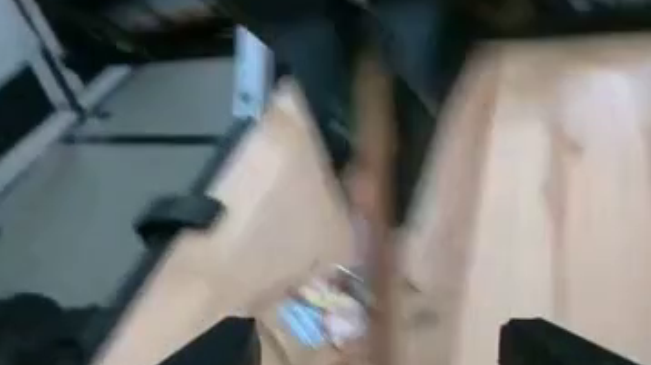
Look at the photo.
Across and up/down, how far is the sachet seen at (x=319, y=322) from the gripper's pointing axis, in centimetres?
Left by 1.3 centimeters; down by 9.3 centimeters.

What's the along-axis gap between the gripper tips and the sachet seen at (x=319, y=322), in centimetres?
16.8 centimeters.

